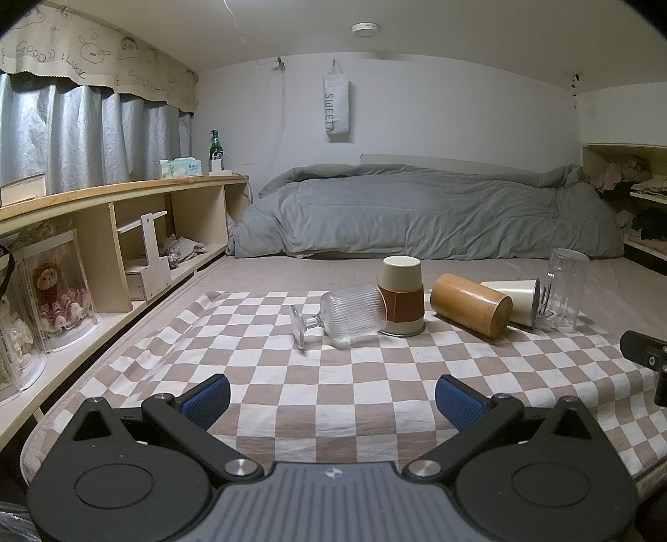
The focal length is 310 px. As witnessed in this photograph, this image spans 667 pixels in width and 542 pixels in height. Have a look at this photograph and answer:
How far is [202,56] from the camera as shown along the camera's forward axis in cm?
103.1

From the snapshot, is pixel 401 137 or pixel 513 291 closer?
pixel 513 291

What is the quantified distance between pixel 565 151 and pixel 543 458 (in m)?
2.045

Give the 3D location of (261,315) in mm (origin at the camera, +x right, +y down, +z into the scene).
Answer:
(-122, 19, 514)

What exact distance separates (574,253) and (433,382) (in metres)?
0.346

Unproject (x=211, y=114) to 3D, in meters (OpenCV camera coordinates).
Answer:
(-0.630, -0.981, 1.300)

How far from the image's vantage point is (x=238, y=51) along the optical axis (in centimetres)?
105.4

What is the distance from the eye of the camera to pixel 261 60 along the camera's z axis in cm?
118.6

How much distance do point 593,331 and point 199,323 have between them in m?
0.693

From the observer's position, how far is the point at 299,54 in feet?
3.860

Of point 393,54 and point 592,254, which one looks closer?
point 592,254

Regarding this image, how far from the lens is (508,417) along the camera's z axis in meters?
0.078

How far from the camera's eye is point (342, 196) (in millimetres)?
1194

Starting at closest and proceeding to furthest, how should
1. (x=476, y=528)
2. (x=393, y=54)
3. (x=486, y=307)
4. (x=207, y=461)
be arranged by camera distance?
1. (x=476, y=528)
2. (x=207, y=461)
3. (x=486, y=307)
4. (x=393, y=54)

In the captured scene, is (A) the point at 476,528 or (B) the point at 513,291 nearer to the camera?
(A) the point at 476,528

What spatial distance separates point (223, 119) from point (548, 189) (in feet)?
5.744

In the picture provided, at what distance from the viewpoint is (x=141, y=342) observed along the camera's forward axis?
47.0 centimetres

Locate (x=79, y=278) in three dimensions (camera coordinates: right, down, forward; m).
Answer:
(-0.530, -0.055, 0.486)

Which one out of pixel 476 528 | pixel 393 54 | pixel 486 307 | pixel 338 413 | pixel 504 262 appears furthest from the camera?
pixel 393 54

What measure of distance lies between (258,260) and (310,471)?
1089 millimetres

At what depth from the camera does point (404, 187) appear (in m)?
1.241

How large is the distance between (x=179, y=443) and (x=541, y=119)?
2.020 meters

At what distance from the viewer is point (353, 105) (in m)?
1.294
